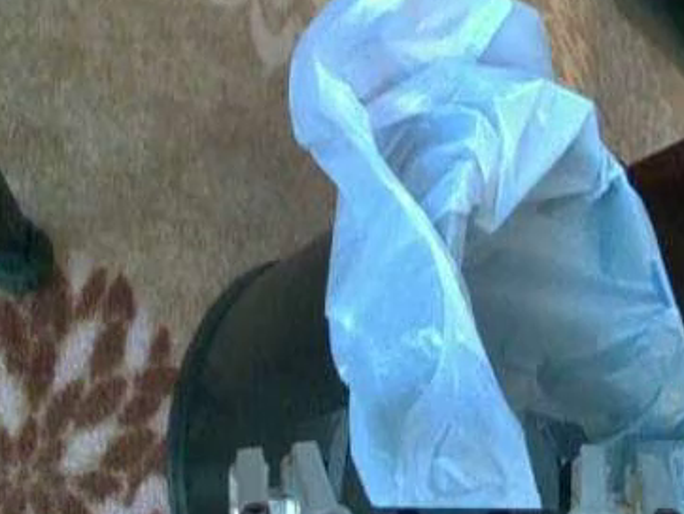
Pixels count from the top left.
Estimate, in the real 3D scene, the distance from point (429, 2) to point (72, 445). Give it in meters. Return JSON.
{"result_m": 0.292}

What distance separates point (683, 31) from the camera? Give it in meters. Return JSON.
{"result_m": 1.147}

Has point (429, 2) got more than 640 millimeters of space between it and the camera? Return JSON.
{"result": false}

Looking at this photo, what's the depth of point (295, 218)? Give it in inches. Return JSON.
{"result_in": 20.9}

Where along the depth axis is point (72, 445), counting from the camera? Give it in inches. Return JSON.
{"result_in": 15.7}

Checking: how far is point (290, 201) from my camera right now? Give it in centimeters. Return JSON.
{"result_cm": 53.2}

